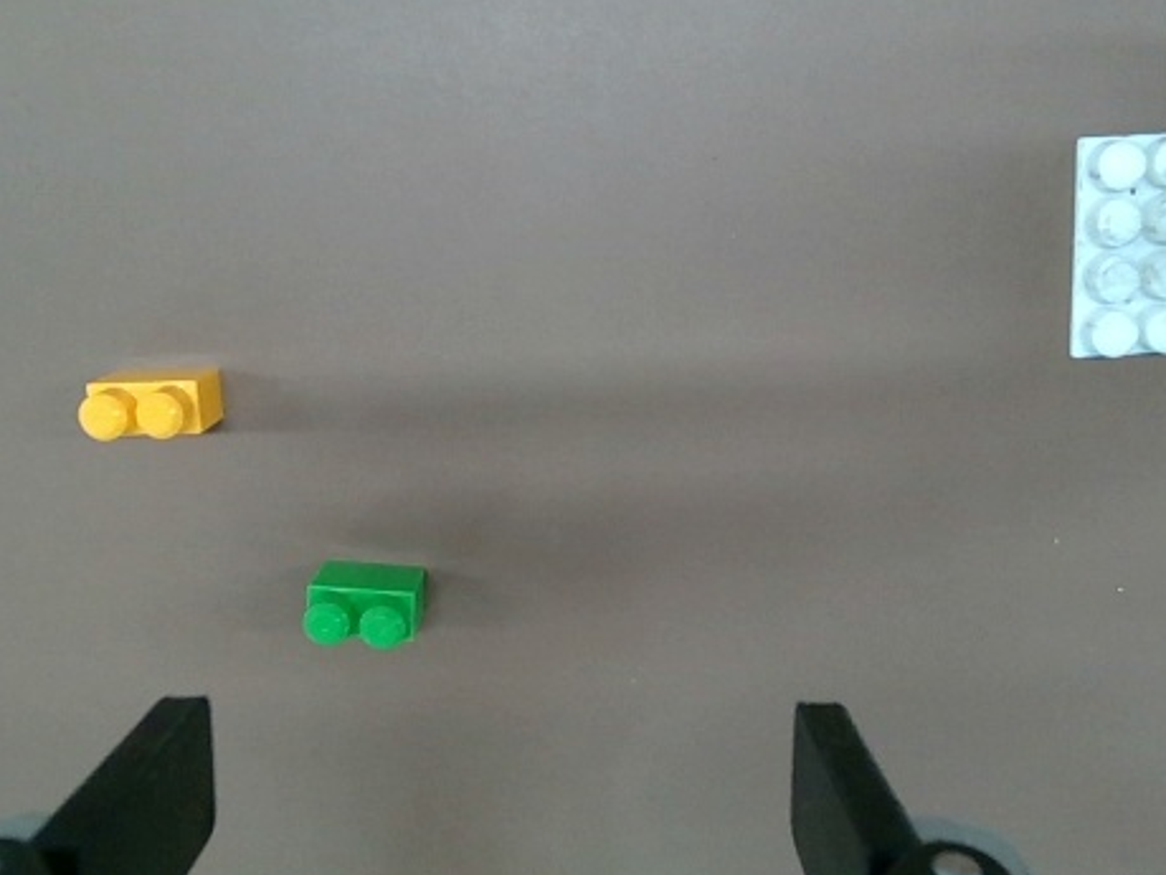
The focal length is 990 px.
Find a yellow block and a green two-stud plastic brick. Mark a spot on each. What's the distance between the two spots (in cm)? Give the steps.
Yellow block: pixel (160, 404), depth ~ 53.5 cm
Green two-stud plastic brick: pixel (373, 604), depth ~ 56.6 cm
Offset across the image ~ 16.1 cm
Depth offset = 56.6 - 53.5 = 3.1 cm
Distance = sqrt(offset across the image**2 + depth offset**2) = sqrt(16.1**2 + 3.1**2) = 16.4 cm
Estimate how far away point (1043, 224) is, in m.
0.568
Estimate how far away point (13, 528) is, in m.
0.597
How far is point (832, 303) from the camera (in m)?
0.575
